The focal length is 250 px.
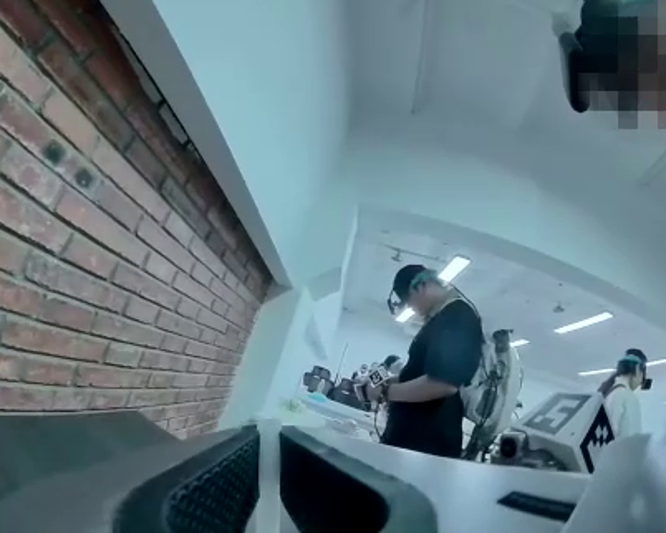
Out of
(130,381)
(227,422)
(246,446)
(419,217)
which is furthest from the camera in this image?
(419,217)

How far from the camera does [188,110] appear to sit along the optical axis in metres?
0.43

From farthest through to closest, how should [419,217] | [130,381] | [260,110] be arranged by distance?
[419,217]
[260,110]
[130,381]

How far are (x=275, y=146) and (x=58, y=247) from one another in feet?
2.18

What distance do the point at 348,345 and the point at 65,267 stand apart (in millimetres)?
4968

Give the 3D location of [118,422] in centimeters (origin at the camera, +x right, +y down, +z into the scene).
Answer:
(-46.5, 34.5, 35.4)

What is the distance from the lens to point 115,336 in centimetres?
40.5

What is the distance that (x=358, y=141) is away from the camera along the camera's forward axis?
1.93m

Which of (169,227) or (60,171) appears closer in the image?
(60,171)

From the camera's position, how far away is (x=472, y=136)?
6.435 feet

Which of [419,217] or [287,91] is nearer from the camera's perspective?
[287,91]

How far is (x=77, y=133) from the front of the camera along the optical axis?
0.865ft

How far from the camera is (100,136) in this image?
0.31 metres

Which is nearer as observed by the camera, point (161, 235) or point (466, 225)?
point (161, 235)

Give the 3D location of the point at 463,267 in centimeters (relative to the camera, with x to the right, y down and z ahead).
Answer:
(174.2, -2.2, 334.5)

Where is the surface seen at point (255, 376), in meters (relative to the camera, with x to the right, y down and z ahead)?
(-0.374, 0.557, 1.137)

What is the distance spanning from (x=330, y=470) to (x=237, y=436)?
1.57 inches

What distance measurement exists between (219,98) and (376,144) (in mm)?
1671

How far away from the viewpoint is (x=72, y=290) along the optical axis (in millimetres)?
297

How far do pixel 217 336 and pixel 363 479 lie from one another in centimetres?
96.8

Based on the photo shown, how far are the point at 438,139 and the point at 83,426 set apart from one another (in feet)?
8.18

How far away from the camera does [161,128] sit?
17.75 inches

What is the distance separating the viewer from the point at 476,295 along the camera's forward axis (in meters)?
4.23
